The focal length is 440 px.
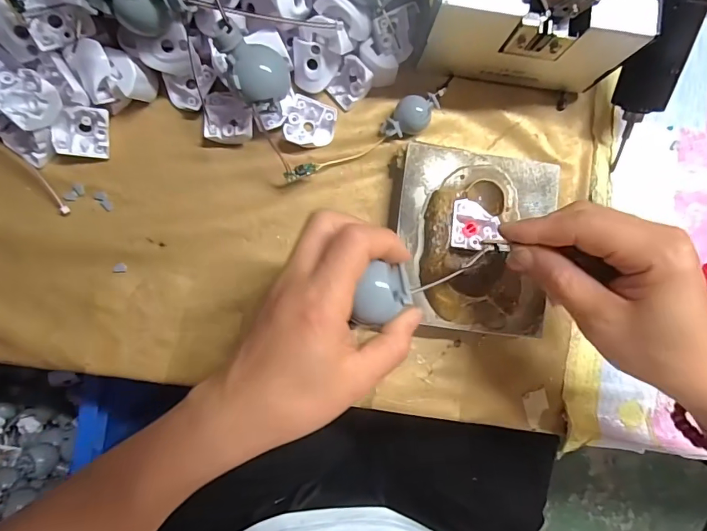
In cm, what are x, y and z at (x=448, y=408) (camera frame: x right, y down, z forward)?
(6.5, 9.8, 29.9)

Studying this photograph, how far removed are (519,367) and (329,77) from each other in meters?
0.24

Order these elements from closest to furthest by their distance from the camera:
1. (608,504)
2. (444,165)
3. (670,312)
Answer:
1. (670,312)
2. (444,165)
3. (608,504)

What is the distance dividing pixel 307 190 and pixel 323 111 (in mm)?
54

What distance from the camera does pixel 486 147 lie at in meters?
0.31

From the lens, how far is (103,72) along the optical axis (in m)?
0.27

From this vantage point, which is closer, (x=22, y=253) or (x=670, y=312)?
(x=670, y=312)

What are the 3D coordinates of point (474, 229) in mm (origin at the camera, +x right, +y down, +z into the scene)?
(78, -23, 282)

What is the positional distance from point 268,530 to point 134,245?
0.741 ft

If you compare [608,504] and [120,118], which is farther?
[608,504]

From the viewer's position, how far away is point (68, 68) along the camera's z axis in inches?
10.60

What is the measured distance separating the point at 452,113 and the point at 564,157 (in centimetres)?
8.6

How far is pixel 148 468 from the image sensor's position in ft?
0.66

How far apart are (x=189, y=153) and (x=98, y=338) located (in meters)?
0.14

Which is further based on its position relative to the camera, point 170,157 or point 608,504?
point 608,504

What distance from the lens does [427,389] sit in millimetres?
299

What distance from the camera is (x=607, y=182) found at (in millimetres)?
315

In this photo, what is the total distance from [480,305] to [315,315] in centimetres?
13.2

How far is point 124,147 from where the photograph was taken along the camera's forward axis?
303 mm

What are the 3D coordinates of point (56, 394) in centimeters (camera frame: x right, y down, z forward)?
(-35.5, 15.5, 53.9)

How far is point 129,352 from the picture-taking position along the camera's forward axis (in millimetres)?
292

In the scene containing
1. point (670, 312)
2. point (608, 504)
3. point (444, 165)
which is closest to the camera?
point (670, 312)

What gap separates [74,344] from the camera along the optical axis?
28.9 cm
